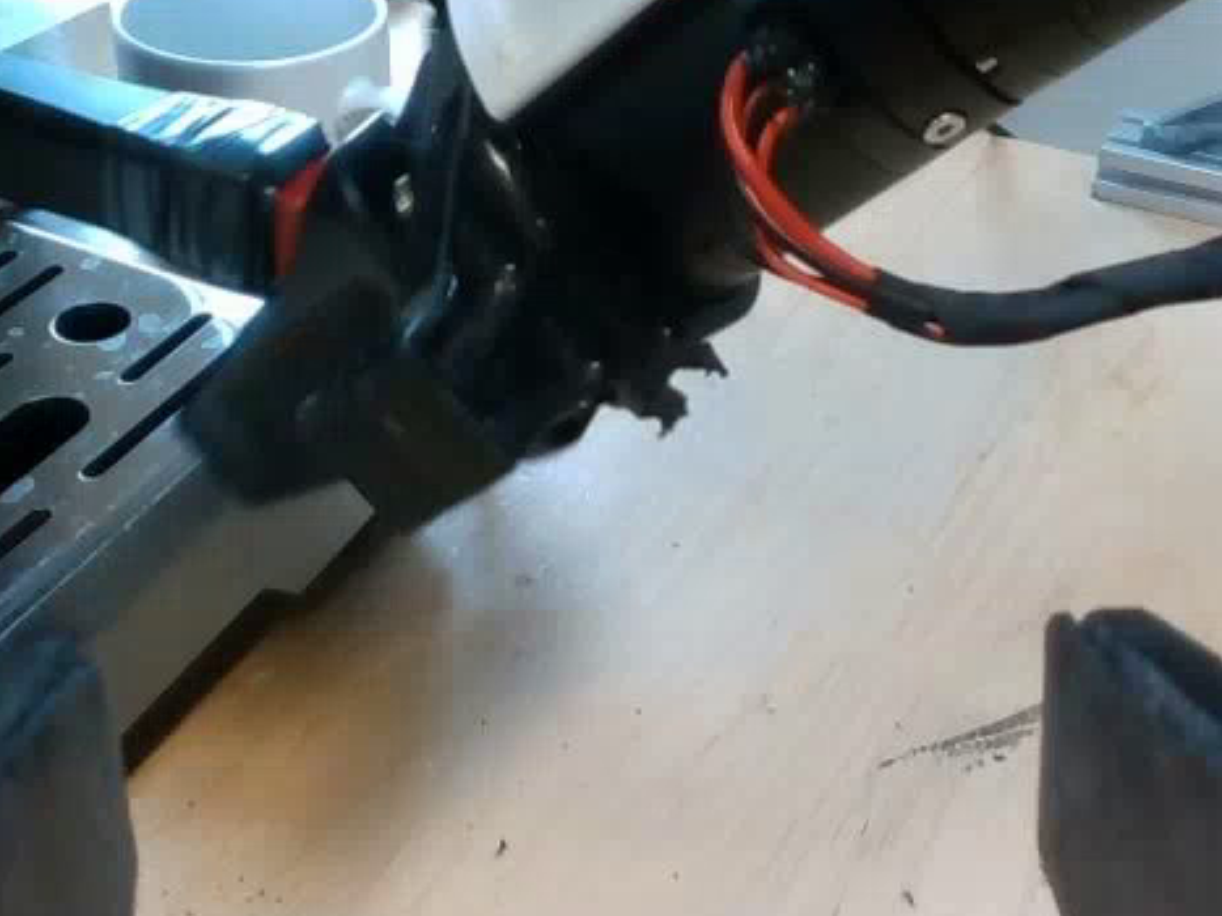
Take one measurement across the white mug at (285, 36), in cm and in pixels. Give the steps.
True size ≈ 8.5 cm
Endpoints: (125, 0), (388, 59)
Size in the image = sqrt((388 - 125)^2 + (59 - 0)^2) = 270 px
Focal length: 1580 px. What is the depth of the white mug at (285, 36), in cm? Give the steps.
Distance from the camera = focal length * true size / size in the image = 1580 * 8.5 / 270 = 49.7 cm
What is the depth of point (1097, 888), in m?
0.110
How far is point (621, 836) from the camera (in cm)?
34.4
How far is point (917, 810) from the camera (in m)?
0.352
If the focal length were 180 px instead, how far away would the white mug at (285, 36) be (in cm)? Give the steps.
Distance from the camera = focal length * true size / size in the image = 180 * 8.5 / 270 = 5.7 cm
